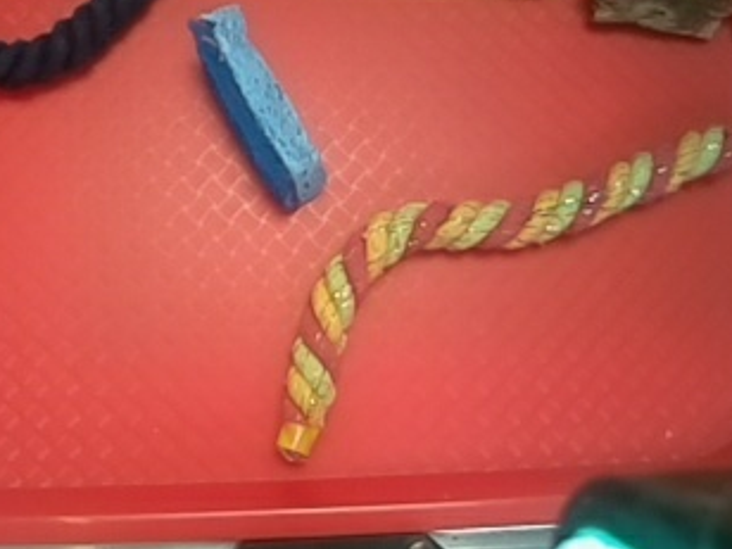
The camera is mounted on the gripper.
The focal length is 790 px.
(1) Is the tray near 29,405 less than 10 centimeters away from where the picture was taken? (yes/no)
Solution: no
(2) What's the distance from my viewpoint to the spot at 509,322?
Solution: approx. 30.6 centimeters
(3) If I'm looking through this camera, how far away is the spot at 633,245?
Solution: approx. 31.6 centimeters
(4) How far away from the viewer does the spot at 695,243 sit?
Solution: approx. 32.0 centimeters
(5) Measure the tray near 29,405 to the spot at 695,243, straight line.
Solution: approx. 26.4 centimeters
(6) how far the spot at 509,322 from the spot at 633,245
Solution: approx. 5.8 centimeters
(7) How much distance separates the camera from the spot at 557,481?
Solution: approx. 29.2 centimeters
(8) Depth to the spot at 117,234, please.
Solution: approx. 29.1 centimeters
